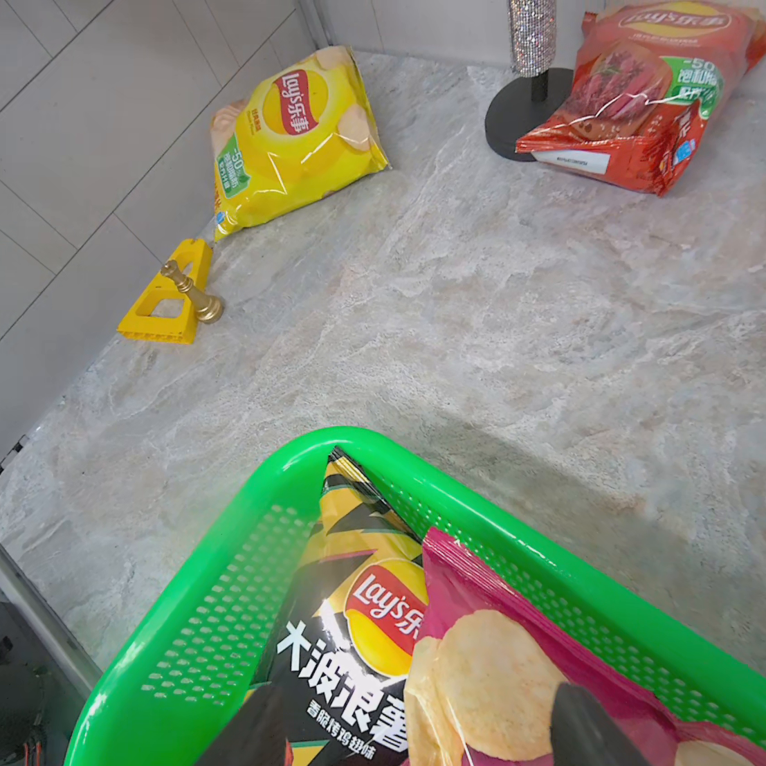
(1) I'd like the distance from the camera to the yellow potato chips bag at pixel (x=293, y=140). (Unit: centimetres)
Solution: 51.5 centimetres
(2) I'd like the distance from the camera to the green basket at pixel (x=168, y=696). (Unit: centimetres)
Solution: 29.3 centimetres
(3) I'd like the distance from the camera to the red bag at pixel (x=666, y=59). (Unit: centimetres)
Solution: 35.7 centimetres
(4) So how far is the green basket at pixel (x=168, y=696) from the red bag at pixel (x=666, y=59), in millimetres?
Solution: 552 millimetres
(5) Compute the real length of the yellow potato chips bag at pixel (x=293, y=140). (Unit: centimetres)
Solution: 19.4 centimetres
